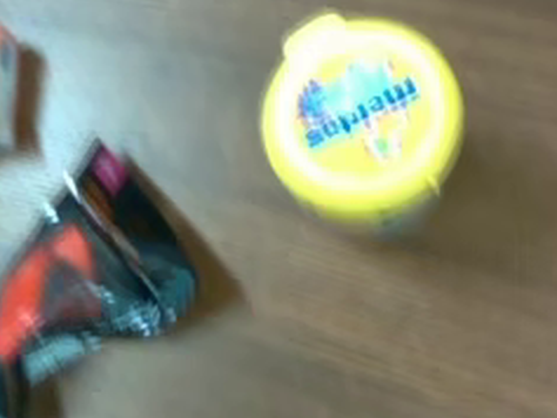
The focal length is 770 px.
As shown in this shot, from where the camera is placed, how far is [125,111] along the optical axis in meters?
0.334

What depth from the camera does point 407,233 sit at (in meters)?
0.310

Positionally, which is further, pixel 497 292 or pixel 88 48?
pixel 88 48

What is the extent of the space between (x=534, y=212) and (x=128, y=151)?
0.164 m

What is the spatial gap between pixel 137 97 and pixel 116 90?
11mm

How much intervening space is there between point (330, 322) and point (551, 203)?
92 millimetres

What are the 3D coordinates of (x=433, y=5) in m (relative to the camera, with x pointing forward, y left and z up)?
(0.322, -0.060, 0.081)

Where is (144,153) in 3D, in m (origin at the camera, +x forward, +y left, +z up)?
(0.330, 0.059, 0.024)

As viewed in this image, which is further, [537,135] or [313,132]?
[537,135]

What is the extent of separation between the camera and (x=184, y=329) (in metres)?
0.316

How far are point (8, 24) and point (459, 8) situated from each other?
201 mm

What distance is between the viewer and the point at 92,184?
322 mm

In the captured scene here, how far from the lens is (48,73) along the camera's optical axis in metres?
0.342

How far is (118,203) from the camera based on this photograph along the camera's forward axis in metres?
0.317

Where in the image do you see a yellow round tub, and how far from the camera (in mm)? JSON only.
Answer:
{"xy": [363, 118], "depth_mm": 225}

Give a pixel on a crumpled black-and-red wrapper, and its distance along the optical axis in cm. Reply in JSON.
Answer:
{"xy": [45, 299], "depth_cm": 29.5}

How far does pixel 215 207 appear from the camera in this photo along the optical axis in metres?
0.322

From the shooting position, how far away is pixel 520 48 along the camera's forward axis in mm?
315

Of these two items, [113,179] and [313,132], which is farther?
[113,179]
